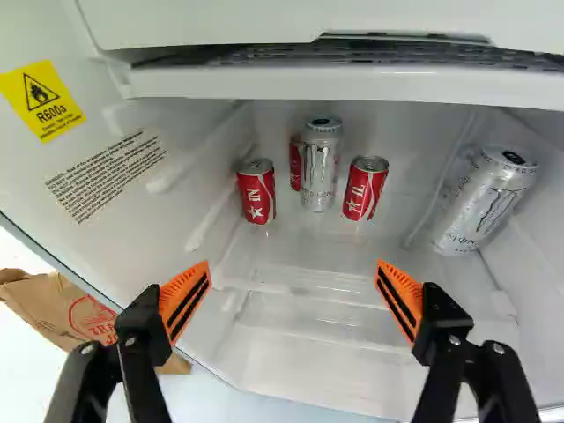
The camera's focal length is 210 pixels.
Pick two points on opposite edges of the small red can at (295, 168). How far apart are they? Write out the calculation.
Actual size ≈ 10.8 cm
Endpoints: (295, 135), (295, 190)
Size in the image = 190 − 135 = 55 px
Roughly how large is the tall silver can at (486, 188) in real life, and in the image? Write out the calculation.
Actual size ≈ 15.3 cm
Endpoints: (448, 255), (511, 147)
Size in the image = √((511 − 448)² + (255 − 147)²) = 125 px
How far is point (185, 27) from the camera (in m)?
0.105
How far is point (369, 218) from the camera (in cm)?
37.0
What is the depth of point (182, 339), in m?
0.263
